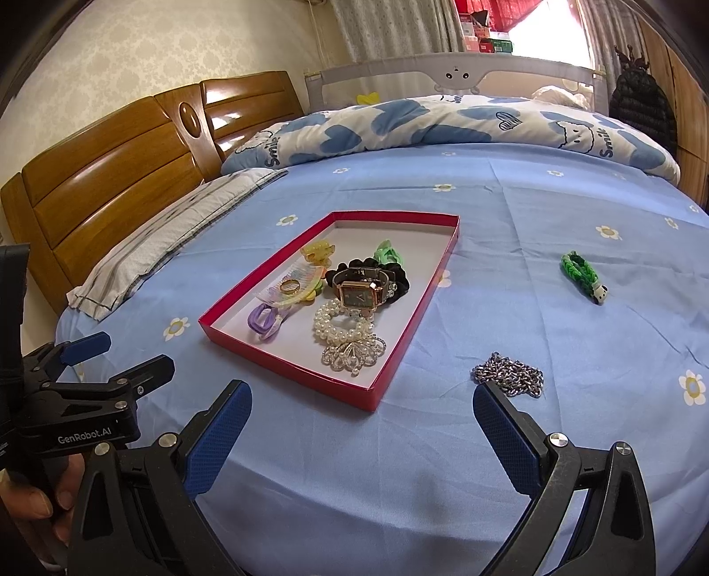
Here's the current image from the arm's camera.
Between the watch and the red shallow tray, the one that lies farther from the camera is the watch.
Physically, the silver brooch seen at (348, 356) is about 0.050 m in length.
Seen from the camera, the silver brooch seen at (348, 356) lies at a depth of 0.219 m.
